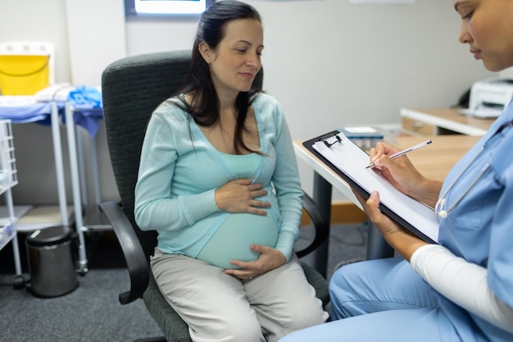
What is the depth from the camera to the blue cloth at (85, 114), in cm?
207.2
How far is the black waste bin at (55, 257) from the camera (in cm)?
203.7
